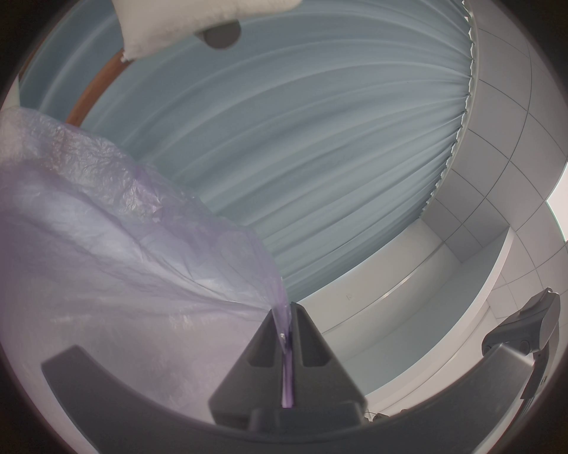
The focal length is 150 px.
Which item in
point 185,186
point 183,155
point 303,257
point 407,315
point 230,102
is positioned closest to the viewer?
point 230,102

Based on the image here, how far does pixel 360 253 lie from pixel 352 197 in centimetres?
109.1

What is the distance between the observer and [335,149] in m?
0.545

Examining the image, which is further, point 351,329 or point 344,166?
point 351,329

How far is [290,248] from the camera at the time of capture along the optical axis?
949 mm

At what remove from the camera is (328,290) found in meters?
1.991

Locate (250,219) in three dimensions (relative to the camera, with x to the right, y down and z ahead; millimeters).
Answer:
(-133, -35, 601)

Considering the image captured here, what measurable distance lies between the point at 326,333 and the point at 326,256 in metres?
1.291

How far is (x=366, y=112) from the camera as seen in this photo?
1.476 ft

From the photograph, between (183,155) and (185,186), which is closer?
(183,155)

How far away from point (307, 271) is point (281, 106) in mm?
1228

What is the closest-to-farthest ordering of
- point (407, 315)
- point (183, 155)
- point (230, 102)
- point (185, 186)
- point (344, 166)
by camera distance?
point (230, 102)
point (183, 155)
point (185, 186)
point (344, 166)
point (407, 315)

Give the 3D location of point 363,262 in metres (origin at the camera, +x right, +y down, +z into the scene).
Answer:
(1.143, 0.493, 2.020)

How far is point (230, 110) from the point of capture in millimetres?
298

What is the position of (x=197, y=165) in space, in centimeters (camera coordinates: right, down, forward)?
(-26.1, -18.9, 40.4)

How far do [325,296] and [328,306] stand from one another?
0.440 ft

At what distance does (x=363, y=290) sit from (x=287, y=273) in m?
1.359

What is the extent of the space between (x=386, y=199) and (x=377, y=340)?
186.4 cm

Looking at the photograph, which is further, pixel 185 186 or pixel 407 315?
pixel 407 315

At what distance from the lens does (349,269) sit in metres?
1.965

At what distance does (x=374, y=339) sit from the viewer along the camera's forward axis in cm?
156.7

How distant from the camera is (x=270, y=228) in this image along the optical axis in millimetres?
754

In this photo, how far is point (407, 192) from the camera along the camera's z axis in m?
1.122
